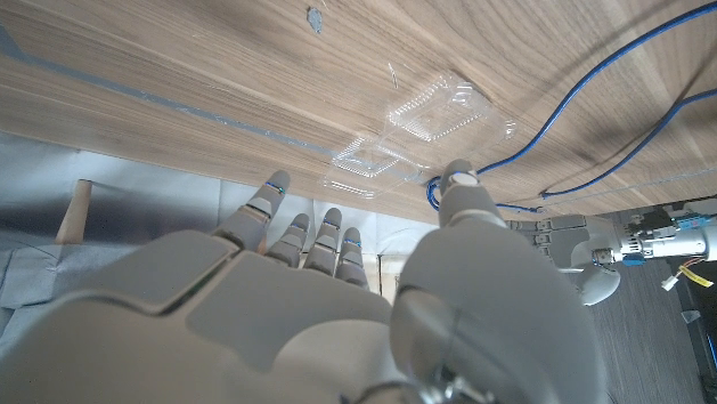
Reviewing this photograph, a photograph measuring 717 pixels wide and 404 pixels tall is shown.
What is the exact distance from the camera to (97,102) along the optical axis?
14.31 inches

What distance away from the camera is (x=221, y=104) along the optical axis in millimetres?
360

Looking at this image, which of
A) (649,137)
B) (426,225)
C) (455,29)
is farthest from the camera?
(426,225)

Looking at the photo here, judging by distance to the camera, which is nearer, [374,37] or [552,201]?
[374,37]

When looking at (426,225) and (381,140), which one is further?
(426,225)

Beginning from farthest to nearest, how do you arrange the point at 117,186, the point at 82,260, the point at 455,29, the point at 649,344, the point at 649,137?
the point at 649,344
the point at 117,186
the point at 82,260
the point at 649,137
the point at 455,29

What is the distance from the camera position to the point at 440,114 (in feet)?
1.200

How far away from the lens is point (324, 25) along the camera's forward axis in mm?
250

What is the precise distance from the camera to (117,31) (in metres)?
0.262

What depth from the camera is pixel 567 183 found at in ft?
1.909

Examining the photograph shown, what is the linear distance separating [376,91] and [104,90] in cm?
35.9

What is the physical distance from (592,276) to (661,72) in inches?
10.38

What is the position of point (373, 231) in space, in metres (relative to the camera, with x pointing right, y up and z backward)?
(0.051, -0.092, -0.854)

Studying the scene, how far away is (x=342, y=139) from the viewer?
0.438m

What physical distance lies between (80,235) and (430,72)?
26.38 inches

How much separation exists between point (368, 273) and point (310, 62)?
2.116 ft

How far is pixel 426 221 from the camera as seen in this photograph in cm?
96.9

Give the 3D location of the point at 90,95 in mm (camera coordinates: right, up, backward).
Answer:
(-363, 133, -350)

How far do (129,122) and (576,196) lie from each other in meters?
0.981

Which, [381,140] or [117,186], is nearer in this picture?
[381,140]

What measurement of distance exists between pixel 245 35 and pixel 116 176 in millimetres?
485

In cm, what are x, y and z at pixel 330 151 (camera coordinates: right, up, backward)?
(-5.3, 8.7, -47.7)

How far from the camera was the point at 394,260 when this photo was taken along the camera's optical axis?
2.908 ft
